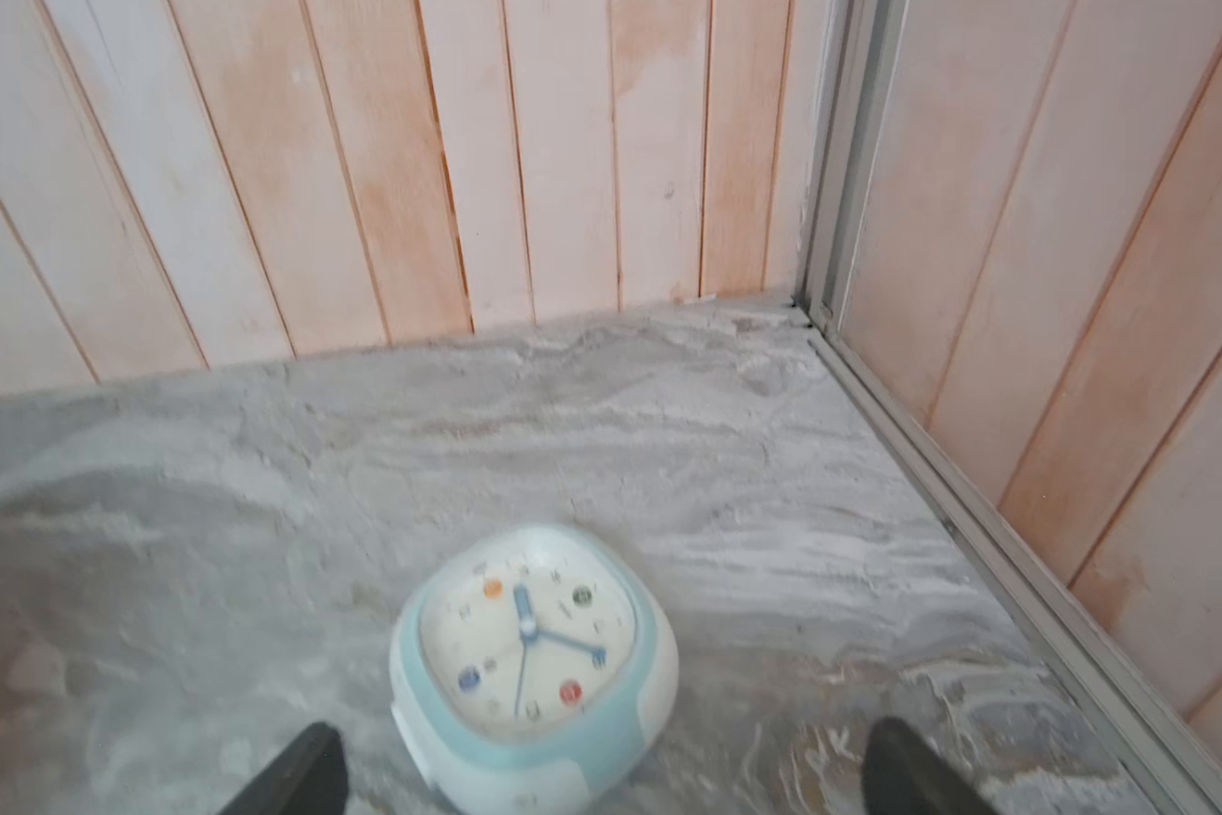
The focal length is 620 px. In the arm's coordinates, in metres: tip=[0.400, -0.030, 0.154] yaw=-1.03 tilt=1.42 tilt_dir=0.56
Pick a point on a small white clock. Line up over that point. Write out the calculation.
Small white clock: pixel (535, 659)
Spot straight below the gripper: below the picture
Offset right in the picture ≈ -0.030 m
Offset up in the picture ≈ 0.087 m
Picture right, in the arm's axes = (cos(yaw), sin(yaw)) = (cos(-1.03), sin(-1.03)) = (0.515, -0.857)
Picture up, in the arm's axes = (-sin(yaw), cos(yaw)) = (0.857, 0.515)
Move = offset right * picture right + offset up * picture up = -0.030 * (0.515, -0.857) + 0.087 * (0.857, 0.515) = (0.059, 0.071) m
Target = tip + move = (0.400, -0.030) + (0.059, 0.071) = (0.459, 0.041) m
Distance to move = sqrt(0.059^2 + 0.071^2) = 0.092 m
Lined up before moving (within 0.02 m)? 0.092 >= 0.02, so no
